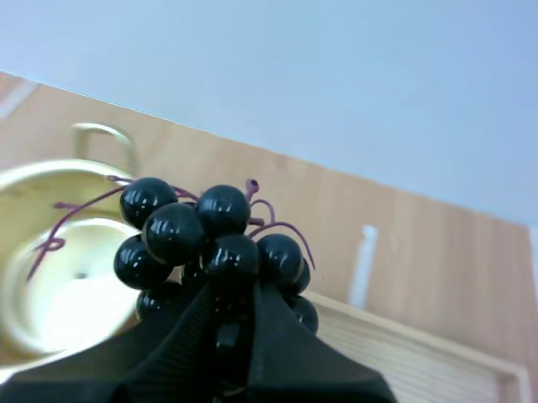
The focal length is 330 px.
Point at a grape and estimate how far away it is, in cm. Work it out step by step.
Position in the image: (197, 231)
Edge pixels: (158, 208), (189, 260)
Span in pixels = √((189 - 158)² + (260 - 208)²) = 61 px
True span ≈ 2.1 cm
Distance from the camera = focal length · true span / span in pixels = 330 · 2.1 / 61 = 11.4 cm
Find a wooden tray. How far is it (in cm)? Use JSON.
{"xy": [419, 357], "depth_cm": 25.3}
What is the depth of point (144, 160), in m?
0.352
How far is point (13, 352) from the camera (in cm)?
18.9
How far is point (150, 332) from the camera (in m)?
0.073
